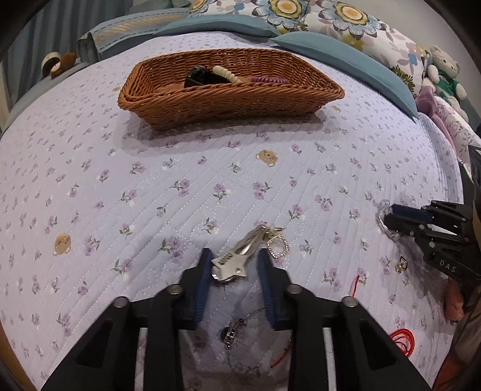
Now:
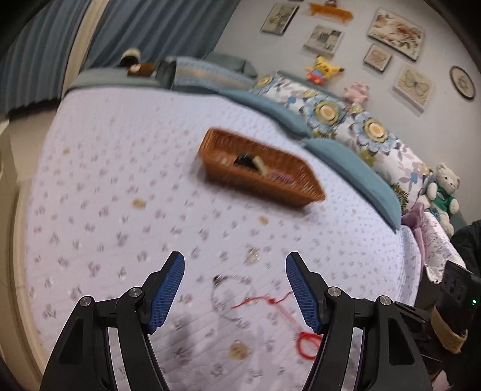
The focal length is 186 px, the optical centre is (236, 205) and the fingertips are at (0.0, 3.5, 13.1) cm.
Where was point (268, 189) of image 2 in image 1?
[254, 104]
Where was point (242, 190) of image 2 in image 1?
[214, 123]
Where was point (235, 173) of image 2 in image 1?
[191, 99]
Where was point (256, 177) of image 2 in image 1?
[227, 91]
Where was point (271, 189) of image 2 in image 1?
[259, 102]
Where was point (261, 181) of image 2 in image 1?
[238, 95]
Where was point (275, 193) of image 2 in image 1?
[267, 106]
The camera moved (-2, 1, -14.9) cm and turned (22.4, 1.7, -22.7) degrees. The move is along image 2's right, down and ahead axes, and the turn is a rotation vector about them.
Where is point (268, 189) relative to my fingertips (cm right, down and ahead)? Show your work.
Same point in image 1: (254, 104)
Lens distortion: too large to triangulate
Depth by eye: about 37.1 cm
Right of the camera: about 6.5 cm
Down from the camera: about -3.3 cm
From the fingertips = (right, down, depth) - fingertips = (6.5, -3.3, 37.1) - (0.0, 3.5, 13.1) = (6.5, -6.8, 24.0) cm
Would the fingertips close on that exact spot? no
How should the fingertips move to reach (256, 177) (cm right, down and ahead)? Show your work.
Same point in image 1: (227, 91)
Lens distortion: too large to triangulate
Depth by eye: about 33.6 cm
Right of the camera = (x - centre x) * depth / focal length = (256 - 236) * 33.6 / 186 = 3.6 cm
Down from the camera = (y - centre y) * depth / focal length = (177 - 205) * 33.6 / 186 = -5.1 cm
From the fingertips = (right, down, depth) - fingertips = (3.6, -5.1, 33.6) - (0.0, 3.5, 13.1) = (3.6, -8.6, 20.5) cm
Would the fingertips close on that exact spot? no
